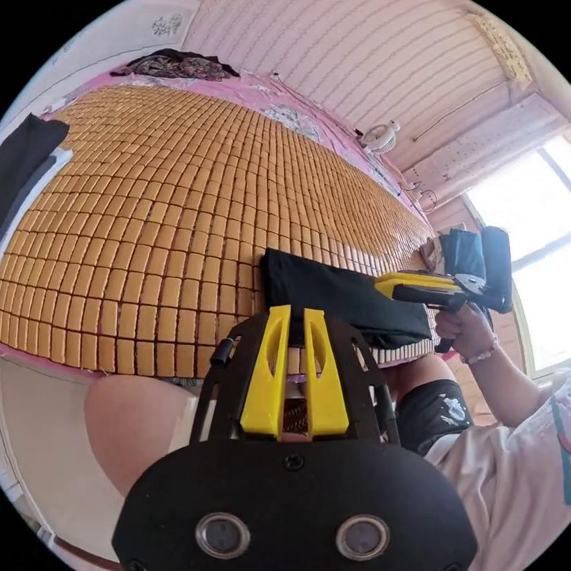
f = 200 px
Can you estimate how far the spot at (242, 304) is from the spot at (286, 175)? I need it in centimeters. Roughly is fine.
Approx. 35 cm.
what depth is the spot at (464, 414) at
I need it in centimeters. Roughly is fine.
Approx. 25 cm.
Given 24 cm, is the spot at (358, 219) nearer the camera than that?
Nope.
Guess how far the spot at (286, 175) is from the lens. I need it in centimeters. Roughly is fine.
Approx. 44 cm.
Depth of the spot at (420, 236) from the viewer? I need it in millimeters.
Approx. 878 mm.
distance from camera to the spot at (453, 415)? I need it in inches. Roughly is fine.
Approx. 10 in.
